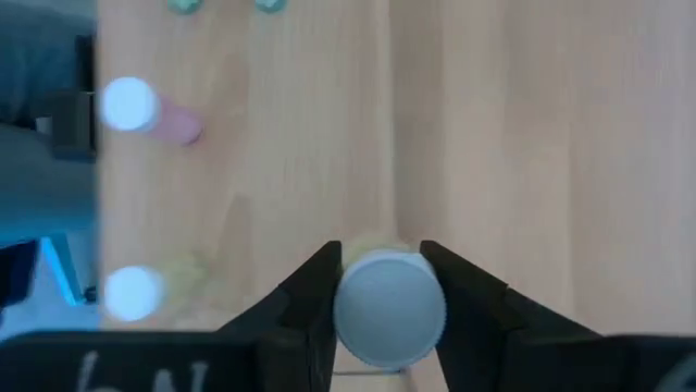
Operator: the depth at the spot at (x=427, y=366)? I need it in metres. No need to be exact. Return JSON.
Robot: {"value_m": 0.27}
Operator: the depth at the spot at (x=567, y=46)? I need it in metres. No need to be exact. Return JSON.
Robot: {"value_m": 0.27}
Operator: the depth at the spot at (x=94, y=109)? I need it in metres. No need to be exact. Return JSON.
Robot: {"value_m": 0.23}
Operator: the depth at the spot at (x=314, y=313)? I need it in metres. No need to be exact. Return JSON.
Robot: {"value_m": 0.06}
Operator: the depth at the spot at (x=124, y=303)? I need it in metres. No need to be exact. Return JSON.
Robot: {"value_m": 0.17}
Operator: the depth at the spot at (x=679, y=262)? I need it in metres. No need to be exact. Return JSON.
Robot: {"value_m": 0.27}
